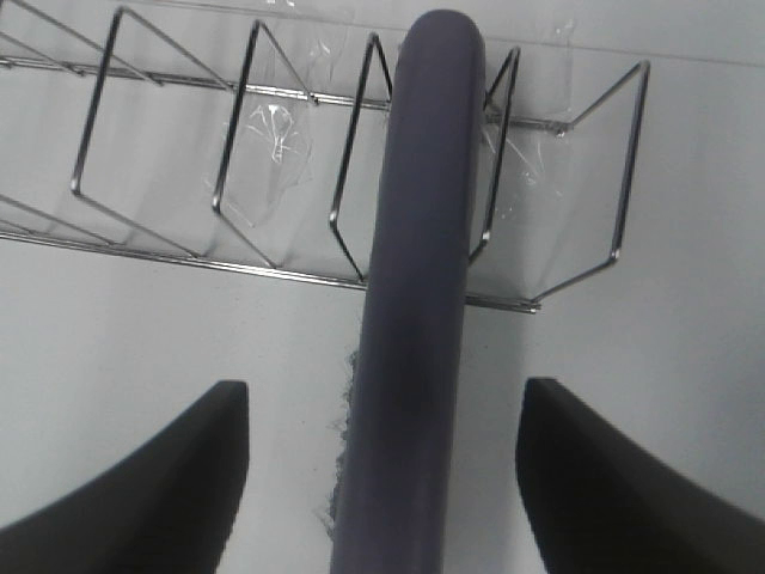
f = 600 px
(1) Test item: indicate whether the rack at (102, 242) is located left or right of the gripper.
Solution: left
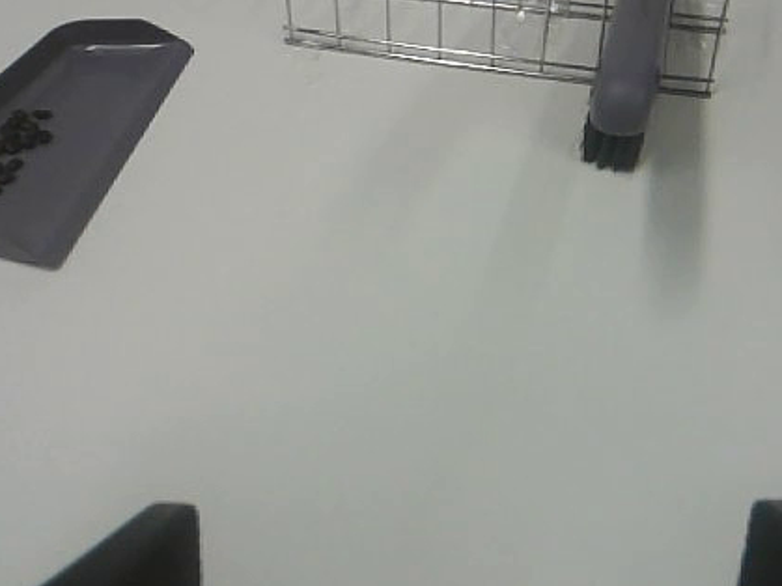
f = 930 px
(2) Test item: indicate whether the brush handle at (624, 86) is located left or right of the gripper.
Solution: right
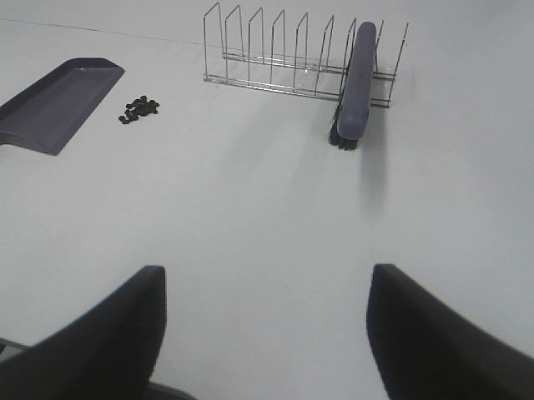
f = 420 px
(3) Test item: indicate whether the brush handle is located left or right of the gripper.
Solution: right
